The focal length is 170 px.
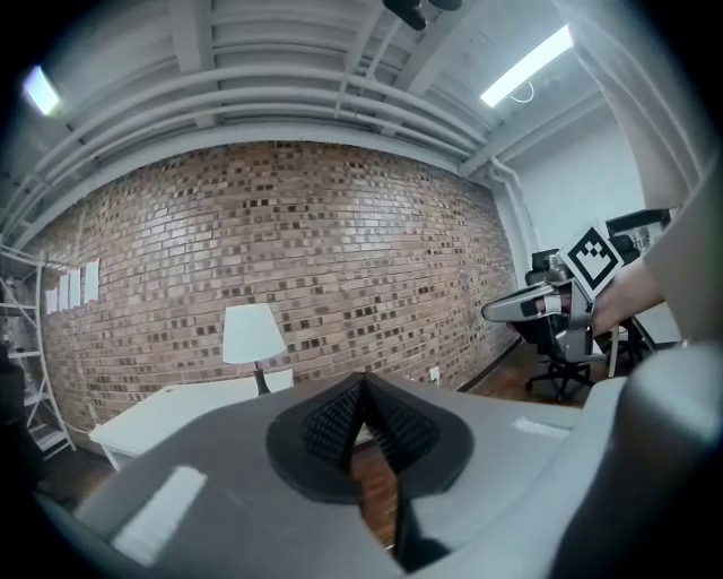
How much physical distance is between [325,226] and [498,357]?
7.546ft

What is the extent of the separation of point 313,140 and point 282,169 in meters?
0.417

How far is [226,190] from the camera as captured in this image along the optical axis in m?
0.849

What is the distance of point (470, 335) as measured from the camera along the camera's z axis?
4.720 feet

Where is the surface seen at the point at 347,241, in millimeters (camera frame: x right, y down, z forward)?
(-84, -316, 1107)

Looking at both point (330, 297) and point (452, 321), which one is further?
point (452, 321)

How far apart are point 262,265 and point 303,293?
28.9 centimetres

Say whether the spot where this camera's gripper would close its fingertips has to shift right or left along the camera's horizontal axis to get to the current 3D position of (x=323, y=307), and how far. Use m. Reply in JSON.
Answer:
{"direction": "left", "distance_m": 0.224}

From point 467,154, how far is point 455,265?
4.915 ft

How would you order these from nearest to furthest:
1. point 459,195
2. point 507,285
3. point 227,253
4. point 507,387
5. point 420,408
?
point 420,408 → point 227,253 → point 507,387 → point 459,195 → point 507,285

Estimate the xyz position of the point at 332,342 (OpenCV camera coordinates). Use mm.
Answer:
(-164, 320, 988)

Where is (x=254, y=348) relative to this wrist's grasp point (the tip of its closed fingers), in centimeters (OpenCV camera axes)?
(-31.9, 12.4, 33.2)

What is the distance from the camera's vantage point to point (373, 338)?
1.083 meters

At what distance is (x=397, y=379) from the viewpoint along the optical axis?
95mm

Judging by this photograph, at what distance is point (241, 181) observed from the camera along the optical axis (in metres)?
0.889

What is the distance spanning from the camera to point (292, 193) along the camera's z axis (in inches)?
39.66

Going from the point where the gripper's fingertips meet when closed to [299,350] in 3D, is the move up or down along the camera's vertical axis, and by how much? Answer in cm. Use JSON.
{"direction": "down", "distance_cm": 29.7}

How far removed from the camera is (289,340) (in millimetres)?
902

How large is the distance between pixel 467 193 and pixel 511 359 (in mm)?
2140

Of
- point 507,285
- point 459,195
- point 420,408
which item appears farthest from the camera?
point 507,285

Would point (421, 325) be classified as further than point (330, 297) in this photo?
Yes

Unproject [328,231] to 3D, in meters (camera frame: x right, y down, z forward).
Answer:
(-0.207, -0.375, 1.067)

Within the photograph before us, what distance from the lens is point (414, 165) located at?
1.481m

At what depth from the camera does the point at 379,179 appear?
1282 mm

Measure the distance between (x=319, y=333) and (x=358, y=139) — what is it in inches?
66.27

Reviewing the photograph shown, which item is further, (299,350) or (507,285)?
(507,285)

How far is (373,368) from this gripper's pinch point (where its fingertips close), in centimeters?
105.9
